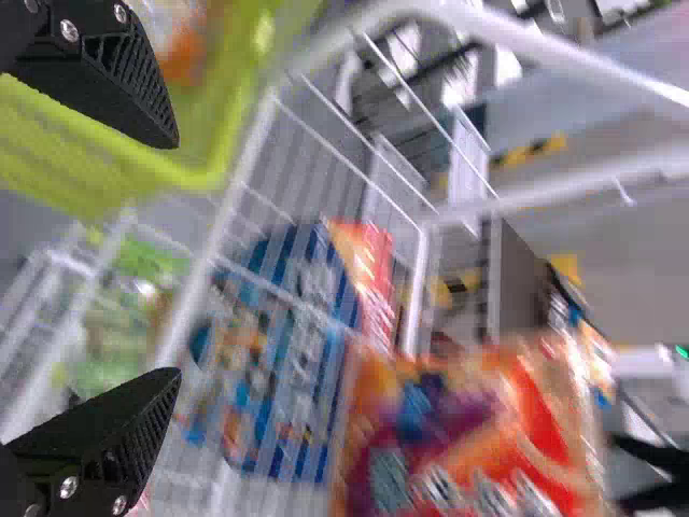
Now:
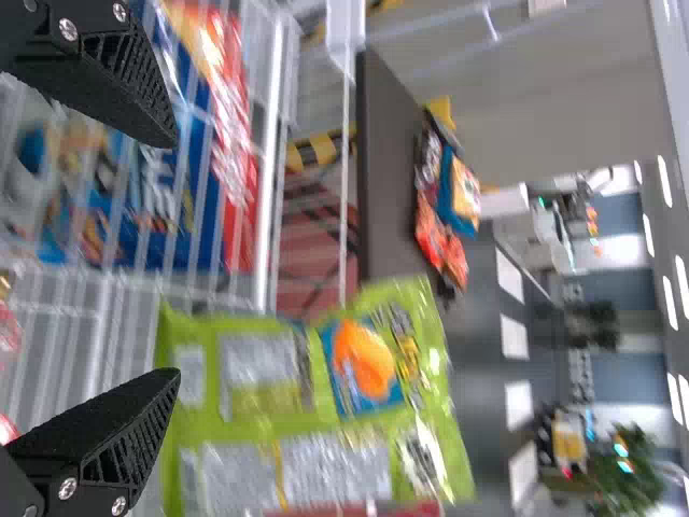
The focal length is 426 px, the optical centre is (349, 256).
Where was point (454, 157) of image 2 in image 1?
[582, 321]
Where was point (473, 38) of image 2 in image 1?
[601, 202]
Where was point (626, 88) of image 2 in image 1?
out of view
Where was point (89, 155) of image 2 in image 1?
[246, 354]
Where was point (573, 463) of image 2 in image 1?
out of view
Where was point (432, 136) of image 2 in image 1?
[554, 295]
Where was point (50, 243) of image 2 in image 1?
[197, 433]
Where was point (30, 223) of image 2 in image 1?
[187, 411]
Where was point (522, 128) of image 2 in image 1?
[662, 291]
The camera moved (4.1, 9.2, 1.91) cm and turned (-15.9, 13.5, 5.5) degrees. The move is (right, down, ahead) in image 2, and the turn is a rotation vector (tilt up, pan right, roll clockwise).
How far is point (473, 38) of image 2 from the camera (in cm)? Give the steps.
Match in image 1: (601, 202)
Lens distortion: small
Without the rotation = (601, 202) rotated by (15.9, -13.5, -5.5) degrees = (482, 67)
Parallax in y = 67 - 38 = 29 px
Pixels from centre = 67 - 256 = -189 px
Depth = (focal length * move down - pixels from centre * move ahead) / parallax = (426 * 9.2 - (-189) * 1.91) / 29 = (3919.2 - (-360.99)) / 29 = 4280.19 / 29 = 147.6 cm
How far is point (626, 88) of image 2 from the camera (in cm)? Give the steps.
Match in image 1: out of view, so can't triangulate
Depth: about 139.6 cm
